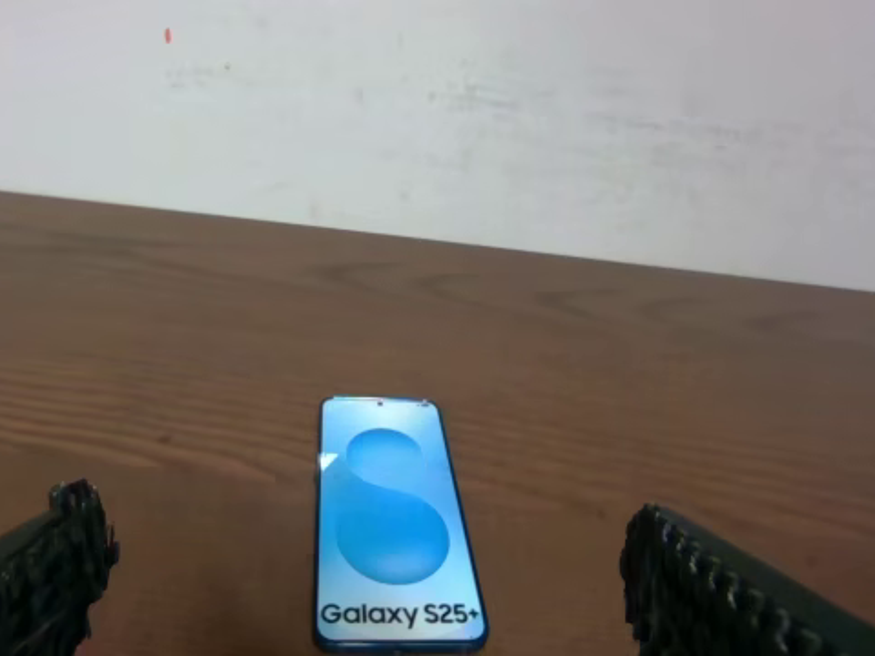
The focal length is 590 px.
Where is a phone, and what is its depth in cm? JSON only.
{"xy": [396, 584], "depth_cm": 26.5}
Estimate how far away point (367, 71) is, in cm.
53.4
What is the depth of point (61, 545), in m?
0.085
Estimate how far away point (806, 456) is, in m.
0.378
